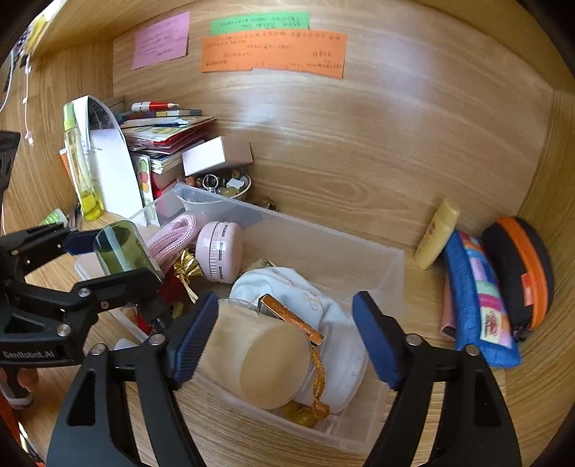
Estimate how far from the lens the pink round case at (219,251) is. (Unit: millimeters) Close to 189 mm.
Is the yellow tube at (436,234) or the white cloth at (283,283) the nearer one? The white cloth sits closer.
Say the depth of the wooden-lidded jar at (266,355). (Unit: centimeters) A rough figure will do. It's 10 cm away.
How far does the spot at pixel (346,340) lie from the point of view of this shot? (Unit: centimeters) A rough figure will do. The spot at pixel (346,340) sits about 13 cm away.
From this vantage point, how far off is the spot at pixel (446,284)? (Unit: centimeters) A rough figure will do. Estimated at 23 cm.
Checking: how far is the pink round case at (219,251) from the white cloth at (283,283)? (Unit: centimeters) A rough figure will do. Around 7 cm, point to point.
